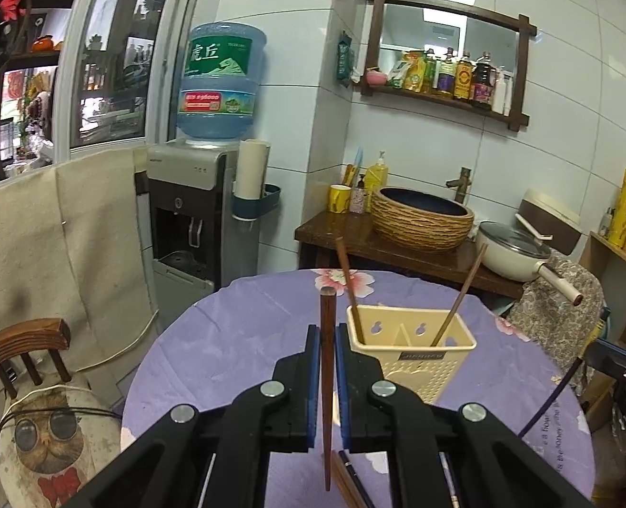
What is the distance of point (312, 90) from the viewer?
2.813 ft

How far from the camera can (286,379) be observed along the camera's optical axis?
0.085 metres

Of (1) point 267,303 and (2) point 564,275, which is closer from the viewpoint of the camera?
(1) point 267,303

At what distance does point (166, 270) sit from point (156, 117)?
22.13 inches

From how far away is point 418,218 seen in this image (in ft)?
2.803

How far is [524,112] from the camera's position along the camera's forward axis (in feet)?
3.003

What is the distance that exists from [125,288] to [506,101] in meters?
1.661

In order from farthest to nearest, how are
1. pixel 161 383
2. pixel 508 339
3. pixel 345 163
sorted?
pixel 345 163 → pixel 508 339 → pixel 161 383

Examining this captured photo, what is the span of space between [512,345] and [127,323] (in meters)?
1.224

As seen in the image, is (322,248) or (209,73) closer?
(209,73)

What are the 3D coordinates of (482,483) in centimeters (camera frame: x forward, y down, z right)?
(3.8, 4.8, 3.4)

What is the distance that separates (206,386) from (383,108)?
124.1 centimetres

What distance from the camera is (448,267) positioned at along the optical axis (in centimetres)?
84.1

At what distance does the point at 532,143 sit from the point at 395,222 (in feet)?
2.627

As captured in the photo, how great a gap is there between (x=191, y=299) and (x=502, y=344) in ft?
3.141

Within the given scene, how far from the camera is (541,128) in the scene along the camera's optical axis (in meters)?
0.904

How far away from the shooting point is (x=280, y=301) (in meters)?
0.578

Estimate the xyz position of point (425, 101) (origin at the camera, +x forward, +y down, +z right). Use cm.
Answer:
(107.9, -67.0, 48.0)

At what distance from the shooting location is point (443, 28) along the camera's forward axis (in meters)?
0.909

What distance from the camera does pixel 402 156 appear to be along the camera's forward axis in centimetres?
120.4

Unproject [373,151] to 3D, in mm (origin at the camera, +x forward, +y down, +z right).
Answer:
(1244, -464, 268)

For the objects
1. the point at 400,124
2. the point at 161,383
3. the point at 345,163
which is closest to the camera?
the point at 161,383

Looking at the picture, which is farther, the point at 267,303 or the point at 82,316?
the point at 82,316
